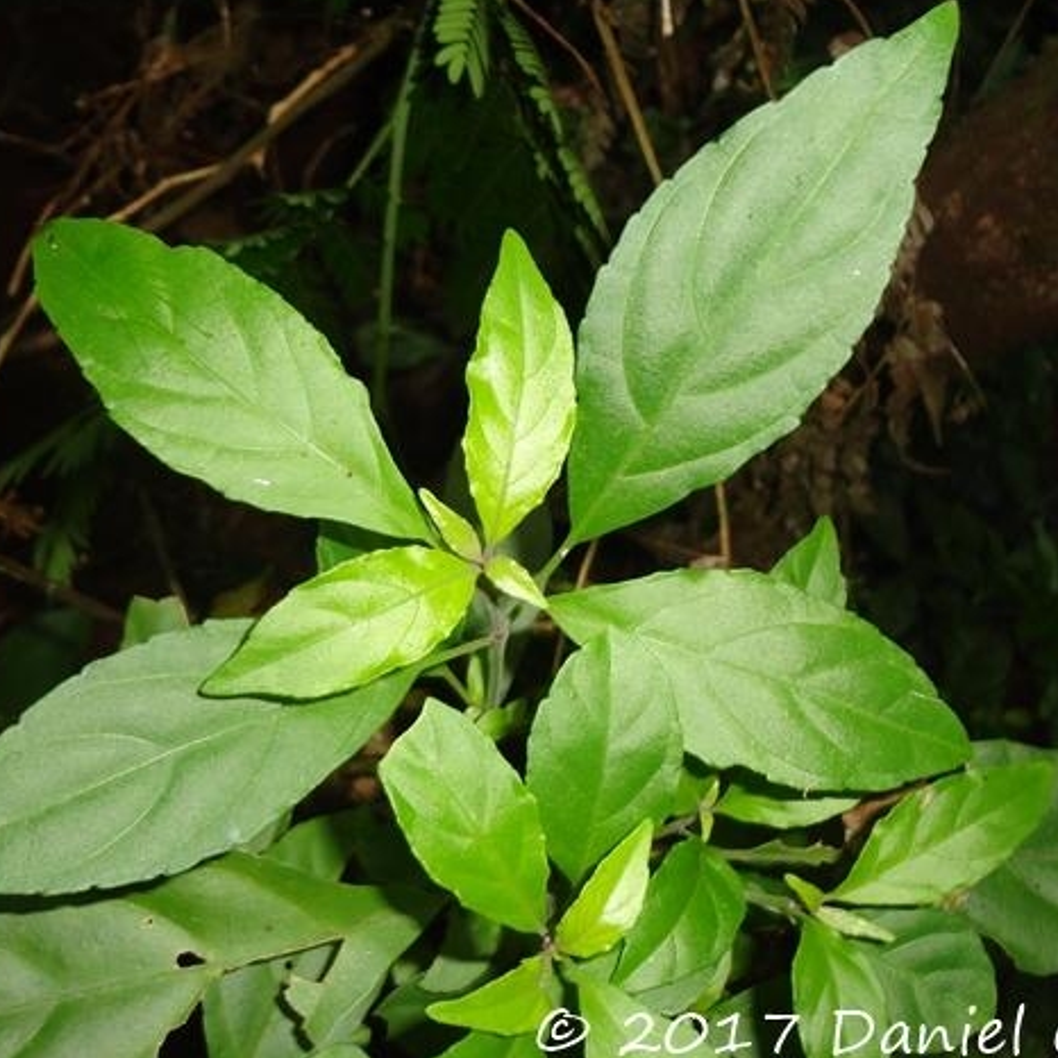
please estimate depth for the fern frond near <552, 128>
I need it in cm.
37.1
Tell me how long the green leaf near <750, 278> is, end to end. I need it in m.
0.105
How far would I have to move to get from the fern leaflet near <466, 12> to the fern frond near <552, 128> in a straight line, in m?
0.034
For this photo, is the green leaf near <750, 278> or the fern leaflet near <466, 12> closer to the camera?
green leaf
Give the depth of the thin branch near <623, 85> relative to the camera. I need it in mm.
388
